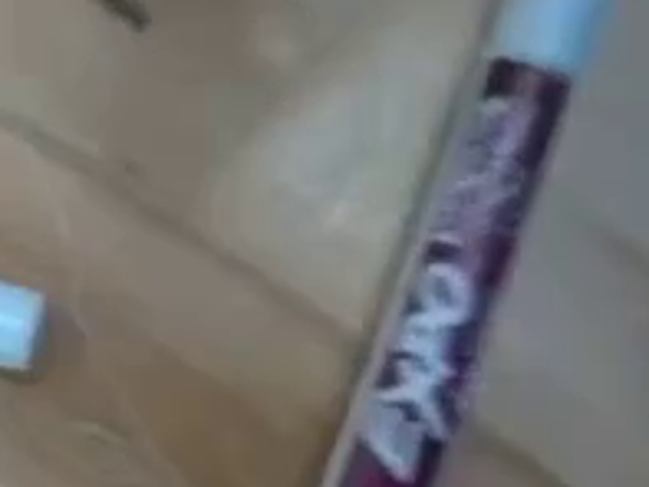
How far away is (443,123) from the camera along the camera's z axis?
121 mm

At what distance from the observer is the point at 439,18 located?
0.122 m

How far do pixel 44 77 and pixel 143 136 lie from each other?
12mm

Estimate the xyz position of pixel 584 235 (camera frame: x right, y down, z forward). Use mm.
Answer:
(28, -1, 122)

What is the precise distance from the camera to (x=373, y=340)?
118 mm

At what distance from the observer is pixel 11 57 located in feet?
0.376

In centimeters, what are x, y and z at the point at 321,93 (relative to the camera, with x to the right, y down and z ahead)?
(-0.1, -1.6, 11.9)

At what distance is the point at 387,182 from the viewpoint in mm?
120

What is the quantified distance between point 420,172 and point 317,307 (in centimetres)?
1.9

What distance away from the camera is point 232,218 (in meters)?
0.117

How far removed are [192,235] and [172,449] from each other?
0.92 inches

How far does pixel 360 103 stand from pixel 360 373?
2.9 centimetres

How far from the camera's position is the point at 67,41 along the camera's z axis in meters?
0.116

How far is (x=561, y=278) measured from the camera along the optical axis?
122mm

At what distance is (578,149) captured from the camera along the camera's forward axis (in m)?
0.123

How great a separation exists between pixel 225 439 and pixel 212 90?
0.038m

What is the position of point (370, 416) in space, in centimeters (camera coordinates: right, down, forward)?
(0.5, 1.8, 11.2)
